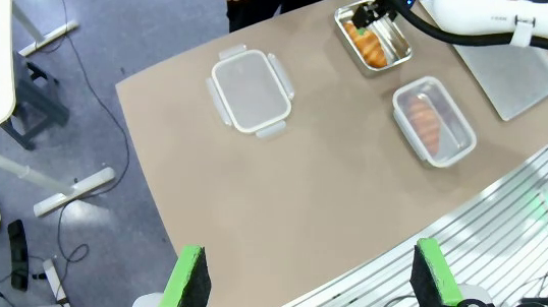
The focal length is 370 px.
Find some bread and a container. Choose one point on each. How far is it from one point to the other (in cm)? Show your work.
Bread: at (425, 121), depth ≈ 80.6 cm
Container: at (454, 133), depth ≈ 79.5 cm
Offset across the image ≈ 7.4 cm
Depth offset = 80.6 − 79.5 = 1.1 cm
Distance = √(offset across the image² + depth offset²) = √(7.4² + 1.1²) = 7.5 cm
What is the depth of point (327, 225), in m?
0.72
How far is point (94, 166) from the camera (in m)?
1.59
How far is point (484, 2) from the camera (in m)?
0.47
